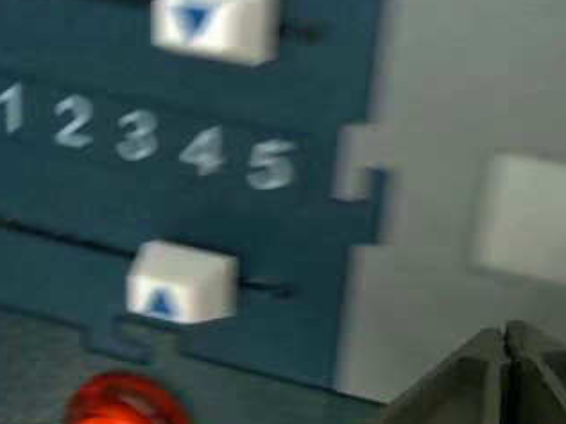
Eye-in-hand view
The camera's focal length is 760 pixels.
What depth would a depth sensor at the camera report for the spot at pixel [393, 140]? -> 15.1cm.
How far are the spot at pixel [262, 22] and the spot at pixel [99, 210] from each other? -> 6.1cm.
the spot at pixel [99, 210] or the spot at pixel [262, 22] nearer to camera -> The spot at pixel [262, 22].
Straight-line distance, the spot at pixel [203, 22] to the spot at pixel [344, 188]? -> 4.2cm.
I need the actual distance from the spot at pixel [393, 140] to the spot at pixel [466, 6], not the on-screen one. -> 3.0cm.
Is the distance from the camera to the spot at pixel [344, 188] smaller than the distance from the camera to the spot at pixel [466, 6]? Write 1 for yes and 0 for no. -> 0
i need the depth for the spot at pixel [92, 195] -> 18.1cm.
Give me the range from the camera to the spot at pixel [203, 22]. -> 14.1cm.
